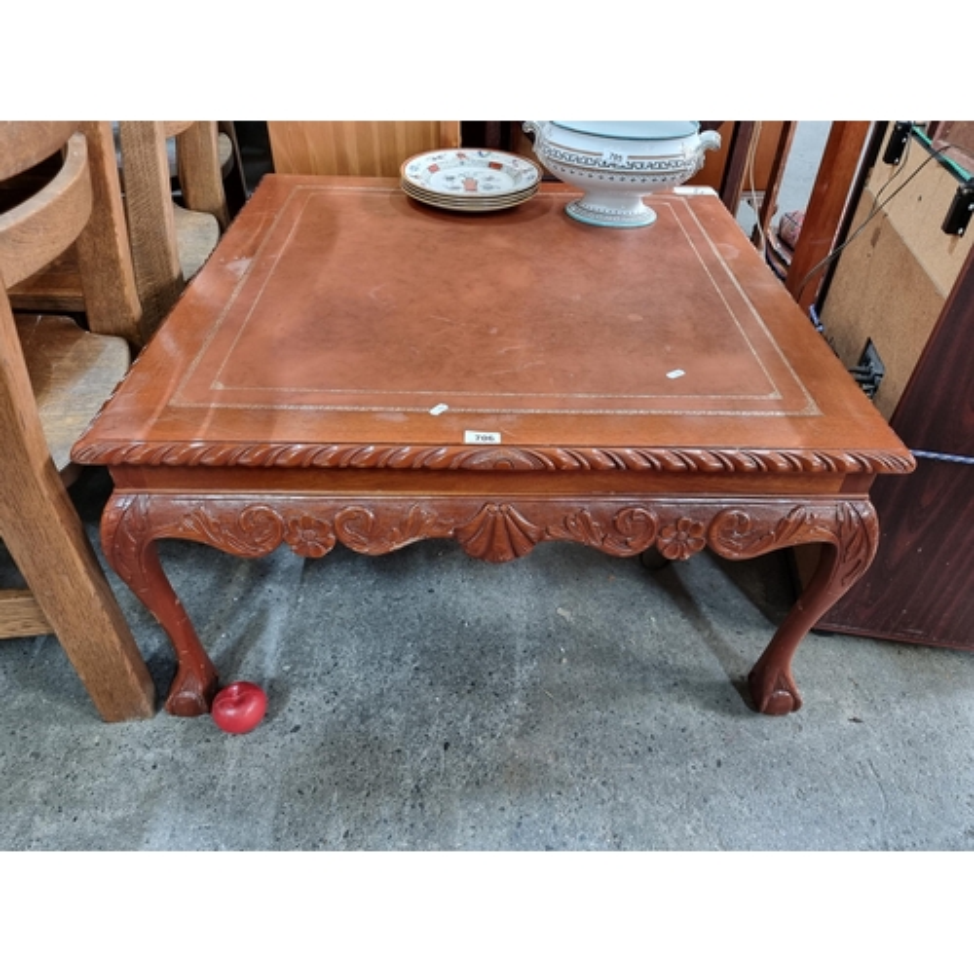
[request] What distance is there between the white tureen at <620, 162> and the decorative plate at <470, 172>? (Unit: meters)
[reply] 0.311 meters.
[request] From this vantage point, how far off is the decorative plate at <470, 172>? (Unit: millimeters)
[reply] 1708 millimeters.
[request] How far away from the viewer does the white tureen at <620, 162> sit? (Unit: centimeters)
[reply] 150.5 centimeters.
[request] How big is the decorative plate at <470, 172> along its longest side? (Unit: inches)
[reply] 9.4 inches.
